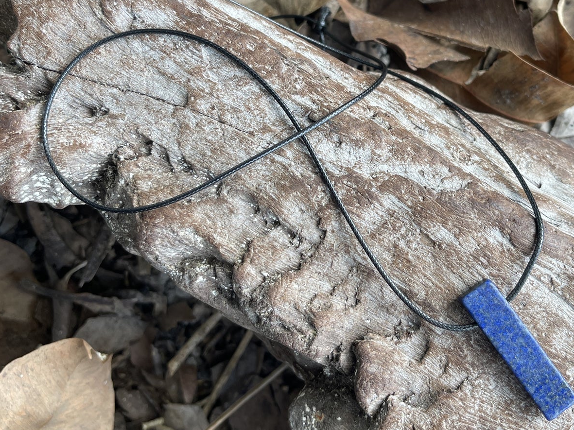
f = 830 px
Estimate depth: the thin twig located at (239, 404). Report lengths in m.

0.289 m

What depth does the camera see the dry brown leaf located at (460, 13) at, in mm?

284 mm

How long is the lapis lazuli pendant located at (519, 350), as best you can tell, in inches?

1.6 in

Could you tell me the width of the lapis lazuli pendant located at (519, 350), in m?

0.010 m

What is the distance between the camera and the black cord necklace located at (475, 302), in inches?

9.0 in

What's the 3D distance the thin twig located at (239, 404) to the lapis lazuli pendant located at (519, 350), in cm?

10.9 cm

